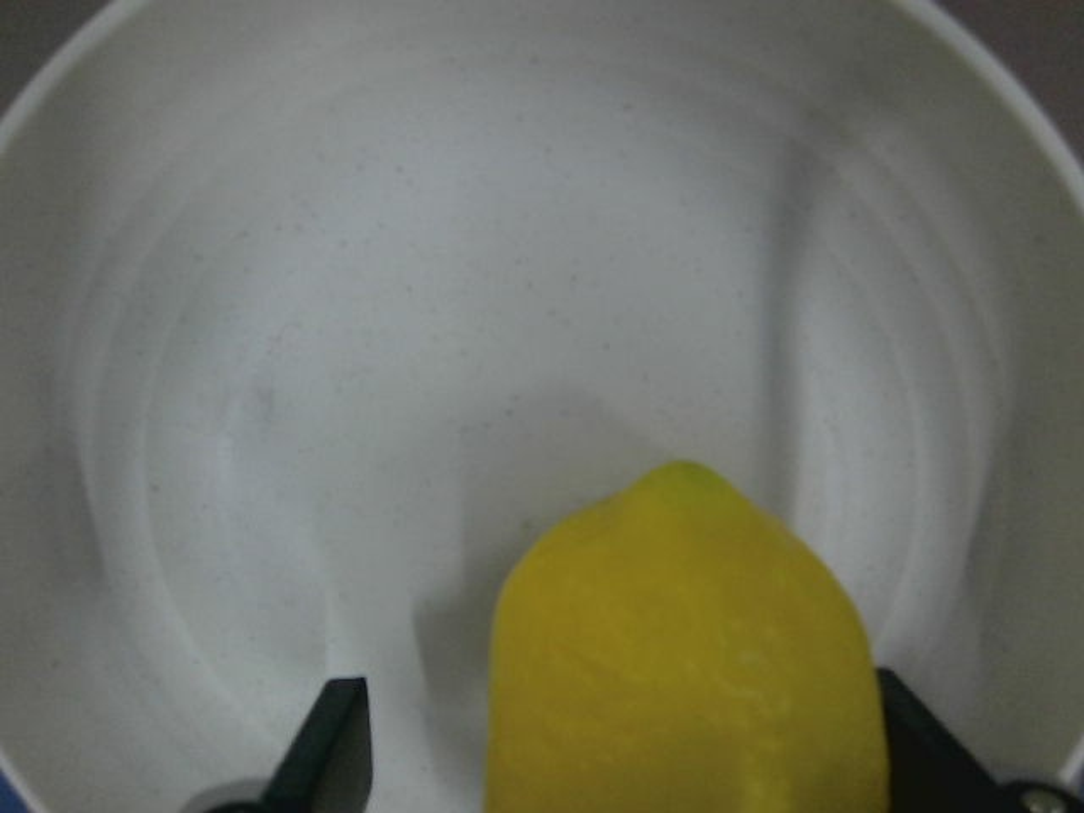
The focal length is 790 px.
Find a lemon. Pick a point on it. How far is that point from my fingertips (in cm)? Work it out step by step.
Where the fingertips would meet: at (603, 690), depth ≈ 16.0 cm
Lemon: at (685, 663), depth ≈ 9.6 cm
Forward = object depth - fingertip depth = 9.6 - 16.0 = -6.4 cm
Right of the fingertips ≈ 0.5 cm
Down from the fingertips ≈ -2.6 cm
Distance = √(forward² + right² + down²) = √((-6.4)² + 0.5² + (-2.6)²) = 6.9 cm
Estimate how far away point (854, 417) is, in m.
0.141
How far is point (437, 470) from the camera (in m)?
0.147
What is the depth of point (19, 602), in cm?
14.0
